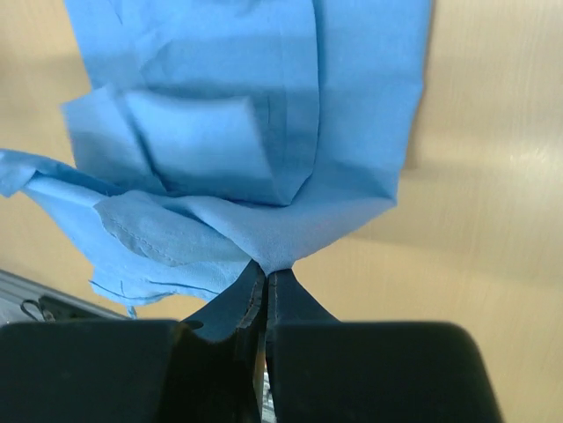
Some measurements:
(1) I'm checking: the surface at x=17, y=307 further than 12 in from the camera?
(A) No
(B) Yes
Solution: (B) Yes
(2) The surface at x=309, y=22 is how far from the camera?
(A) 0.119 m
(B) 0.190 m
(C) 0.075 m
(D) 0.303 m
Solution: (B) 0.190 m
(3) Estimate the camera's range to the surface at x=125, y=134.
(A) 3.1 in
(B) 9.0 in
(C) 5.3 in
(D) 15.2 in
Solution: (B) 9.0 in
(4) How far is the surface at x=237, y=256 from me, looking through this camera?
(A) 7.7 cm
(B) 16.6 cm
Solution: (B) 16.6 cm
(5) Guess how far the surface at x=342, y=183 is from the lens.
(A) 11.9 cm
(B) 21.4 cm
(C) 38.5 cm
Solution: (B) 21.4 cm
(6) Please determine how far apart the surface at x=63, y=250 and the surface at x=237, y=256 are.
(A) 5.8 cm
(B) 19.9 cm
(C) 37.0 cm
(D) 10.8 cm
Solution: (C) 37.0 cm
